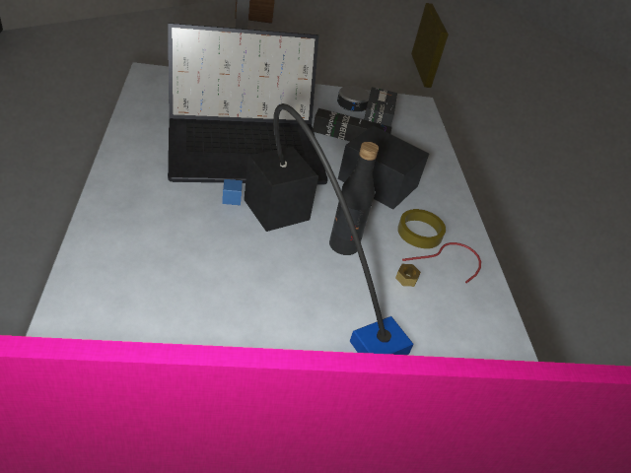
Report the point-to-point distance between the box at (342, 125) and the point at (429, 435). Measure in centimeters. No need to be exact. Number only. 93
Which is the far one, the point at (429, 435) or the laptop at (237, 99)? laptop at (237, 99)
Who is nearer to the camera, the point at (606, 13) or the box at (342, 125)? box at (342, 125)
Tell me the distance between the point at (410, 265) and the point at (606, 13). Measure in centimeters. No need to be exact. Number only. 366
